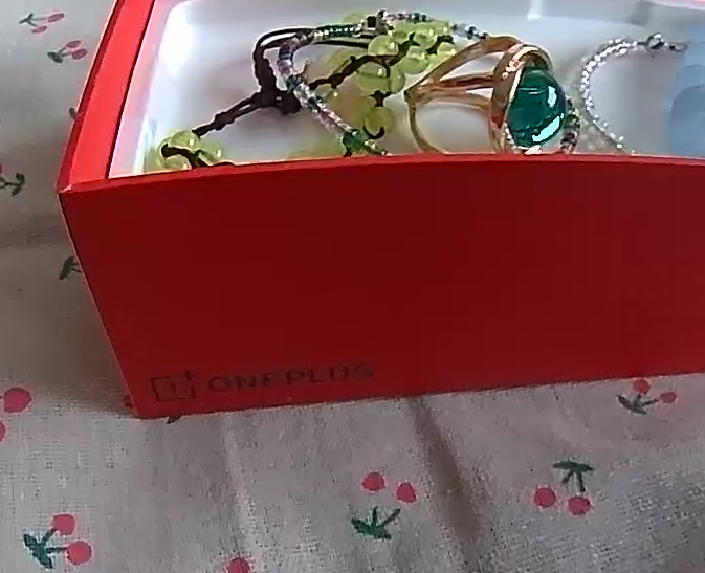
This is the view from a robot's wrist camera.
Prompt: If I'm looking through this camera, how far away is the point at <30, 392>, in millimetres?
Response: 141 millimetres

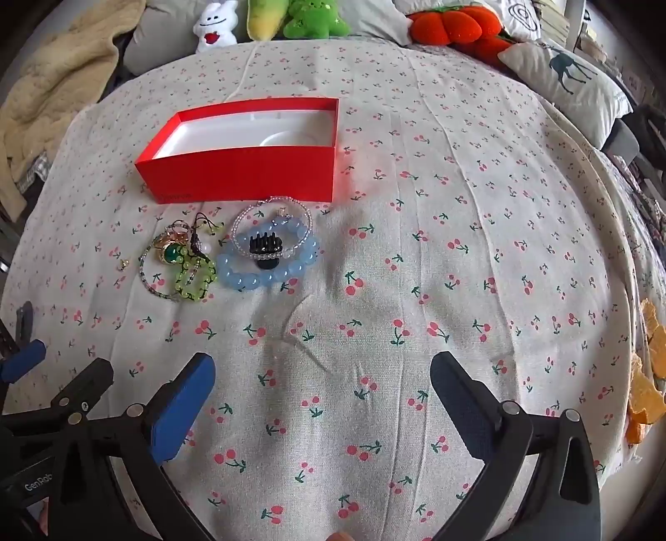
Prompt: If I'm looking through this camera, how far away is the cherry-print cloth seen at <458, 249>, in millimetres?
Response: 183 millimetres

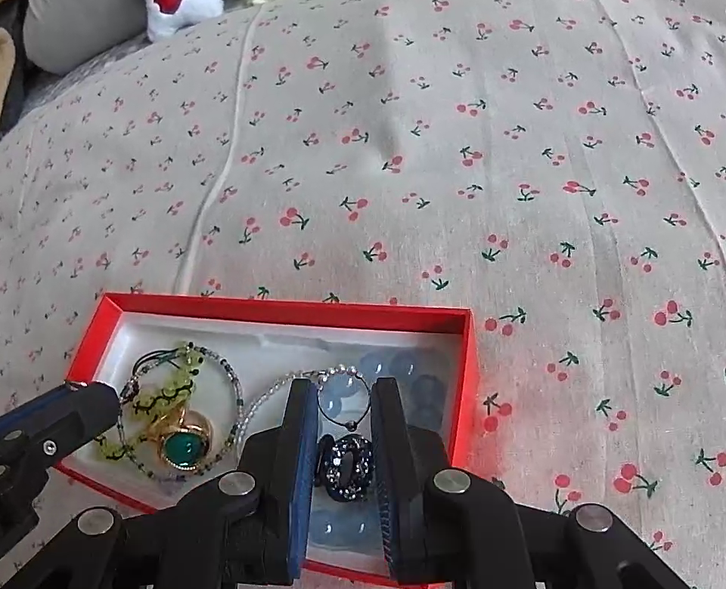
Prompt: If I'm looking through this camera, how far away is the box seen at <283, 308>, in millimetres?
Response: 178 millimetres

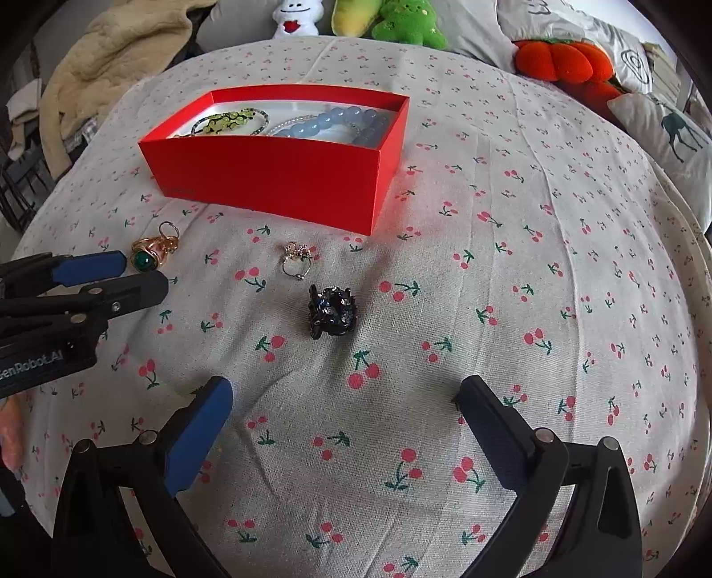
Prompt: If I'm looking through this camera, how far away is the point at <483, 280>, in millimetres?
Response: 132 millimetres

